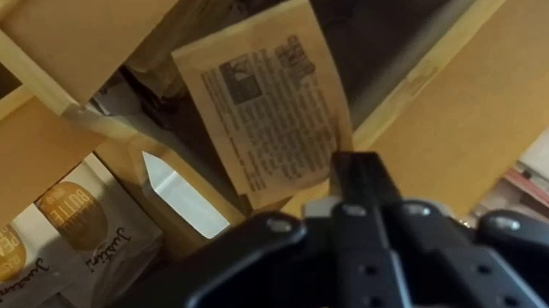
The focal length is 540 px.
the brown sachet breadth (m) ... 0.047
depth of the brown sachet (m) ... 0.178
